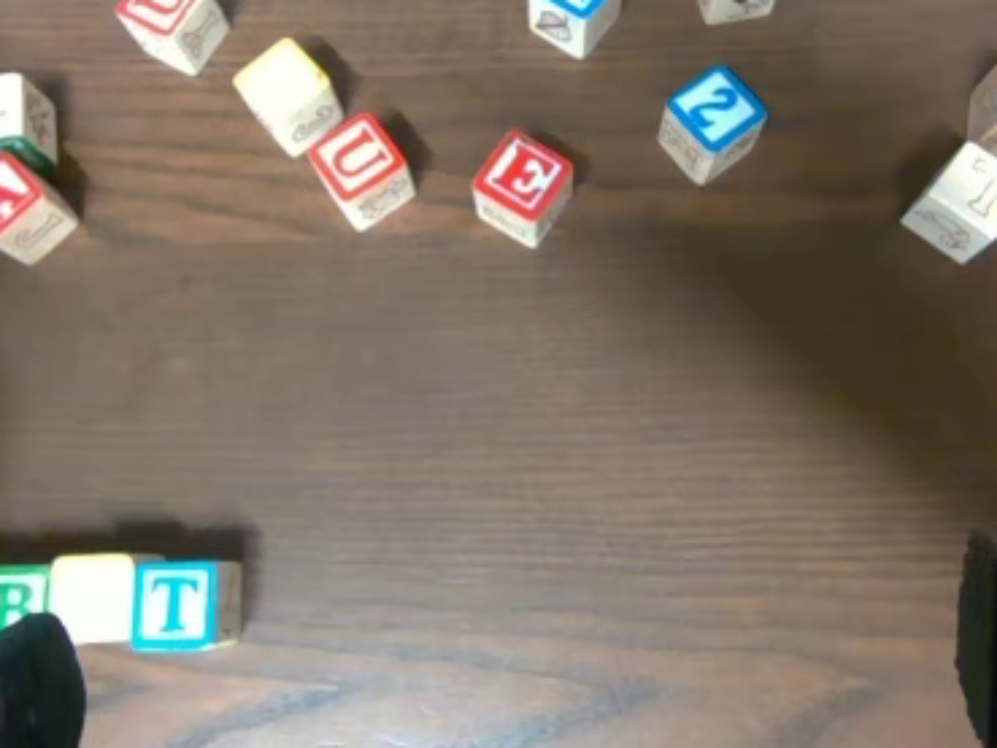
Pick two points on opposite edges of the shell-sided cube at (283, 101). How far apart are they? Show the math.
Actual size: about 3.2 cm
Endpoints: (261, 120), (322, 71)
Size in the image = sqrt((322 - 261)^2 + (120 - 71)^2) = 78 px
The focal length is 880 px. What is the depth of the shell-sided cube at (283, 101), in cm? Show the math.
Distance from the camera = focal length * actual size / size in the image = 880 * 3.2 / 78 = 36.1 cm
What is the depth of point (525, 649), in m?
0.330
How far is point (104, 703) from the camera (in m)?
0.332
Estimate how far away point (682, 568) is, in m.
0.334
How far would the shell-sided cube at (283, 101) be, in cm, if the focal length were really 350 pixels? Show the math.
Distance from the camera = focal length * actual size / size in the image = 350 * 3.2 / 78 = 14.4 cm
